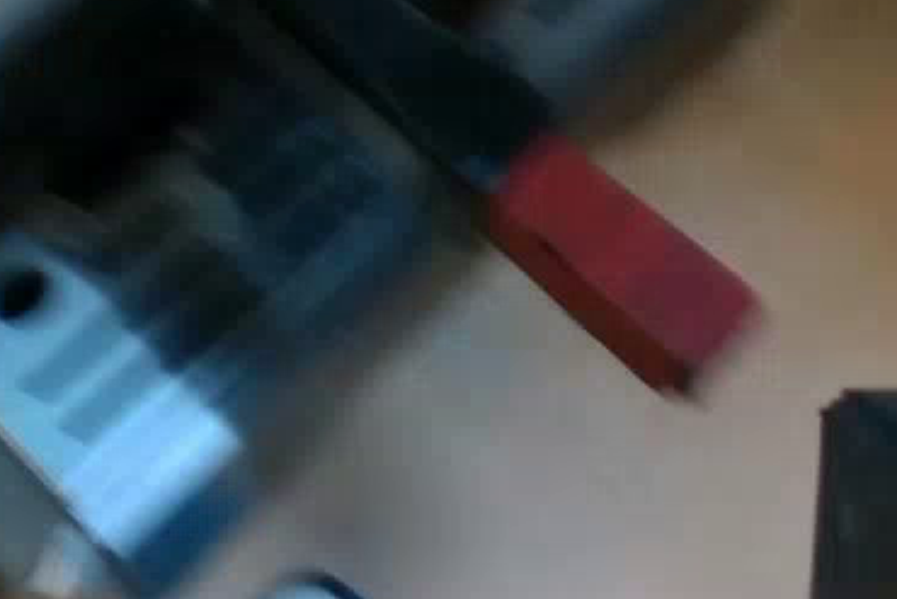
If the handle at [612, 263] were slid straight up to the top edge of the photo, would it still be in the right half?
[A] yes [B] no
A
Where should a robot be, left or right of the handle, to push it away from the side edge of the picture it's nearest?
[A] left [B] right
B
